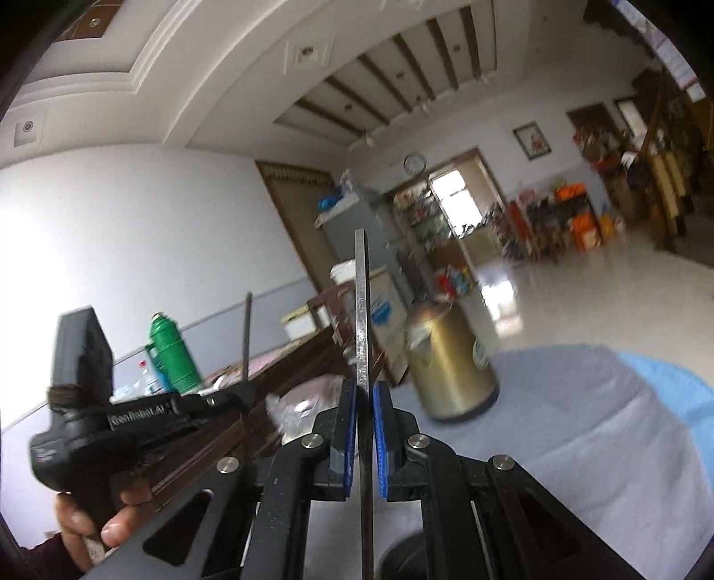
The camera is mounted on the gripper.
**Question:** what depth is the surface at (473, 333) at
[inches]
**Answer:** 17.8 in

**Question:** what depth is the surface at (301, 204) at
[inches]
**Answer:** 116.1 in

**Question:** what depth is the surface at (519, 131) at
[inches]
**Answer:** 118.8 in

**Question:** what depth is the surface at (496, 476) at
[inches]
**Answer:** 2.5 in

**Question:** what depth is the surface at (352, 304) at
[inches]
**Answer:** 66.7 in

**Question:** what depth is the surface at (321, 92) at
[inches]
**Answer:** 81.4 in

